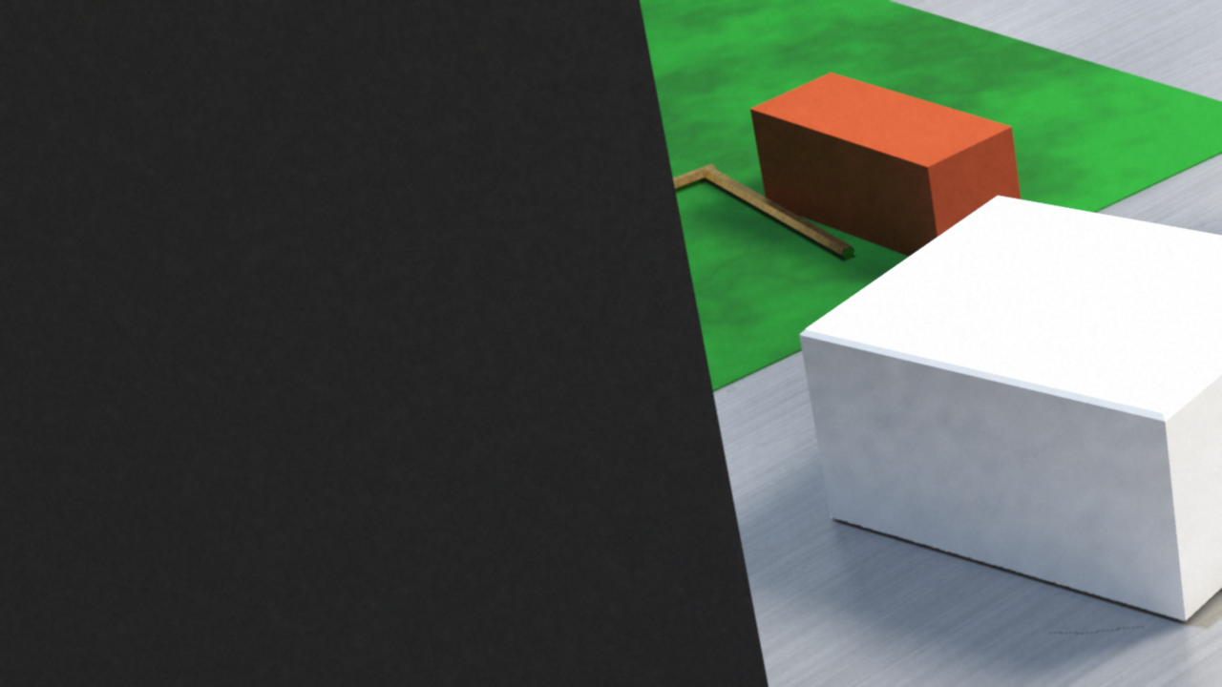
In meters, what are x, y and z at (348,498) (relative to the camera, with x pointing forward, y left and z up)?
(0.260, 0.026, -0.015)

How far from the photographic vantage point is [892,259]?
52.6 centimetres

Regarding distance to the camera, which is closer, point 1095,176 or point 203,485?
point 203,485

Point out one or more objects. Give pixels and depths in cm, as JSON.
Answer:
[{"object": "hex key", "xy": [765, 207], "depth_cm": 55.4}]

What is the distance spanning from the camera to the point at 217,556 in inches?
9.94

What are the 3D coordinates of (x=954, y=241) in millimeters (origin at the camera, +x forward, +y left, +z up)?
(444, -58, 17)

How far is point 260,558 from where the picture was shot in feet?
0.838

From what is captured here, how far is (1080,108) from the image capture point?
576mm

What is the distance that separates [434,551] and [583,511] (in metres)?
0.019

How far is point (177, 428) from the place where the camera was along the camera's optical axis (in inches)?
9.69

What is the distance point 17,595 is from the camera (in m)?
0.240

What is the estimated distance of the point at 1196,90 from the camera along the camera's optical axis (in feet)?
1.884

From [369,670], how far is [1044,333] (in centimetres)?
17.2

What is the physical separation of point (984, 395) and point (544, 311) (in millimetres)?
148

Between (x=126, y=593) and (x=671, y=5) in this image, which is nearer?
(x=126, y=593)

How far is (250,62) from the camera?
0.241 metres

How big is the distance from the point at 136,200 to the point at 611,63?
0.177 ft

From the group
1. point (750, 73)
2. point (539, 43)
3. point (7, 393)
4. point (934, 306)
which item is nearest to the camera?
point (7, 393)
